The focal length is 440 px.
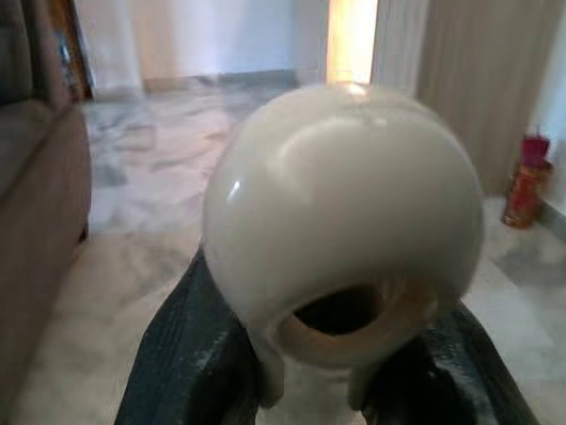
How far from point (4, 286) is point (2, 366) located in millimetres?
149

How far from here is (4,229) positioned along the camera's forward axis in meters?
0.82

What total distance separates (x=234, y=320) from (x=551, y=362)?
3.993ft

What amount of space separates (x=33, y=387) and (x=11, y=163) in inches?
19.47

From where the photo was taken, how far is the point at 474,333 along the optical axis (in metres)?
0.07

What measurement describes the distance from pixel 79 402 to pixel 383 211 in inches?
41.76

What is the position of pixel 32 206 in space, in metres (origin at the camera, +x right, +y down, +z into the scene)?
(-0.525, -0.012, 0.896)

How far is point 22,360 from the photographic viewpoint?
0.84m

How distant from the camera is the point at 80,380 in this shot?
97.2 centimetres

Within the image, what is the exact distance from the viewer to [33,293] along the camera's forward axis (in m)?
0.89

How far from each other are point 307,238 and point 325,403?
0.03m

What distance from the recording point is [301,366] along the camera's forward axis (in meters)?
0.06

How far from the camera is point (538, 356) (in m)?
1.06

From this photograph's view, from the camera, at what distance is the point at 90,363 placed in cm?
101.7

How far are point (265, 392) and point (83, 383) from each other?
105.9cm

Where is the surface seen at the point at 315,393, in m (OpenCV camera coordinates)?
(0.005, 0.029, 0.071)

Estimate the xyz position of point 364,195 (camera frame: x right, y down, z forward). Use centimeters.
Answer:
(1.0, -0.2, 5.5)

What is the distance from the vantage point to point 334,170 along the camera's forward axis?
0.180 feet
